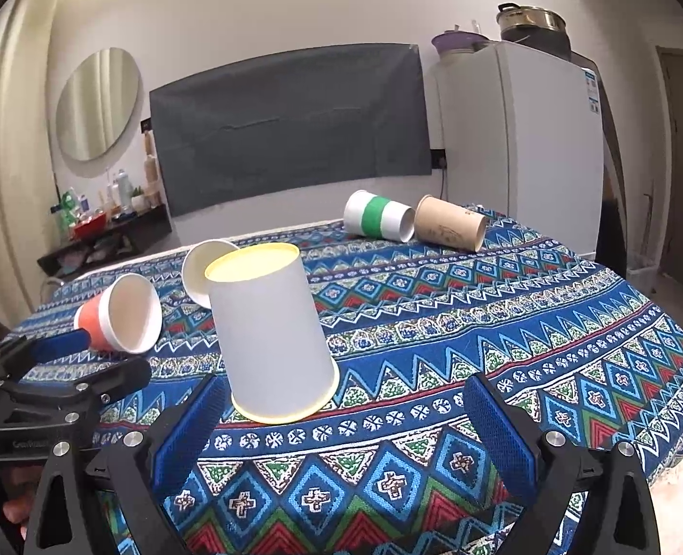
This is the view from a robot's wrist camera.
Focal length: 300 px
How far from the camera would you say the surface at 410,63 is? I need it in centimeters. About 99.4 centimeters.
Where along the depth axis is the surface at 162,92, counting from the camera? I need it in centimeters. About 92.6 centimeters.
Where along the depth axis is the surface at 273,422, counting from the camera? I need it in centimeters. About 15.8 centimeters.
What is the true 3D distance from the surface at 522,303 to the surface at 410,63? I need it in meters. About 1.206 meters.
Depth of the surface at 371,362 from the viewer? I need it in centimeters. About 20.2 centimeters.
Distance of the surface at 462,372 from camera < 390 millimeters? Yes.
